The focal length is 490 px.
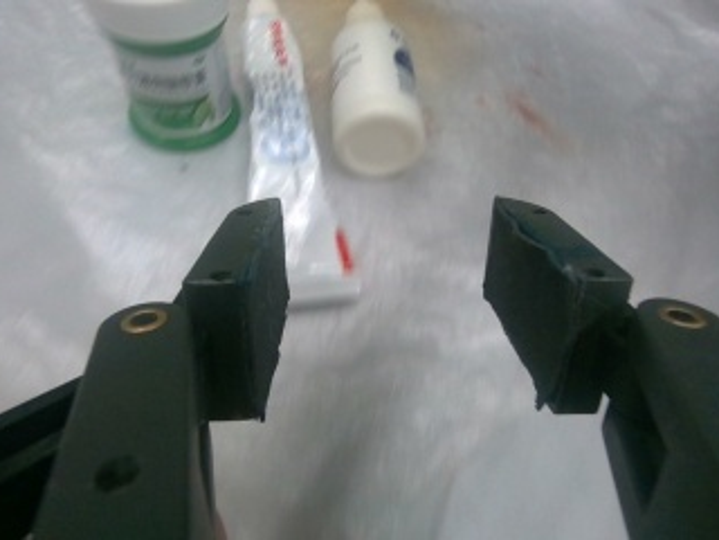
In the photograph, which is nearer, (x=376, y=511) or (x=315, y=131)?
(x=376, y=511)

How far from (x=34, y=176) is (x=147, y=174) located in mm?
35

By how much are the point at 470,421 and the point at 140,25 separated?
0.460ft

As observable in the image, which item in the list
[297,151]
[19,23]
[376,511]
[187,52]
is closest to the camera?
[376,511]

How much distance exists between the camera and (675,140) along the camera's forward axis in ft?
0.678

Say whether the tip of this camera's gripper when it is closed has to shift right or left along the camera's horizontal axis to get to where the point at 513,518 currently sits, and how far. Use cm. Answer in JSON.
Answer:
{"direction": "right", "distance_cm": 3.4}

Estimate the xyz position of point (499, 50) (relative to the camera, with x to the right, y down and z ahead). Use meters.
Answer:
(0.065, -0.102, 0.225)

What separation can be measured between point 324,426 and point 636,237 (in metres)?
0.131

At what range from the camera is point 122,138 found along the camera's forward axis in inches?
6.67

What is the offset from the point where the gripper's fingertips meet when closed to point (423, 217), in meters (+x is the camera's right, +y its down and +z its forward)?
(0.017, -0.014, 0.061)

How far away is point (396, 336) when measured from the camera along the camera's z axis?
14.4 cm

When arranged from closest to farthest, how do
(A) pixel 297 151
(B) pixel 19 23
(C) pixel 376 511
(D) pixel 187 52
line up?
(C) pixel 376 511 < (D) pixel 187 52 < (A) pixel 297 151 < (B) pixel 19 23

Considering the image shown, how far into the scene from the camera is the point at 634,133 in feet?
0.675

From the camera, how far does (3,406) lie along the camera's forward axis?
0.402 ft

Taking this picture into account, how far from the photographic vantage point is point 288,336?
14.0 cm

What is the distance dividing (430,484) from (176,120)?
0.447ft

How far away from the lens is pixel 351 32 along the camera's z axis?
17.3 centimetres

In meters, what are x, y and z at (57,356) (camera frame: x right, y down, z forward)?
(-0.081, 0.023, 0.130)

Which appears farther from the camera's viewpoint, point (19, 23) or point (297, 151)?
point (19, 23)

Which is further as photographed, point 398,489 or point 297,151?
point 297,151

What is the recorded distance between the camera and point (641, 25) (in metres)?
0.252

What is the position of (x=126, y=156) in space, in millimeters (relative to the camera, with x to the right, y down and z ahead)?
(-79, -39, 166)

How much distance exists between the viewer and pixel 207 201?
0.526 ft

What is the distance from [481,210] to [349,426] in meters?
0.090

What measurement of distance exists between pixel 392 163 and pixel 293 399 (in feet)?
0.285

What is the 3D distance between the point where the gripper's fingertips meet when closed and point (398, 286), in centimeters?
4.7

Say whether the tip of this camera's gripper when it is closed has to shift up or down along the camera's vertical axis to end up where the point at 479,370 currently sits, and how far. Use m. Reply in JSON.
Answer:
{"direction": "down", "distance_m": 0.034}
